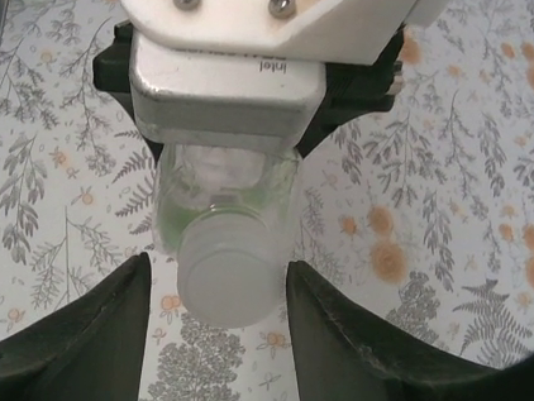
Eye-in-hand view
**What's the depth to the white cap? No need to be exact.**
0.14 meters

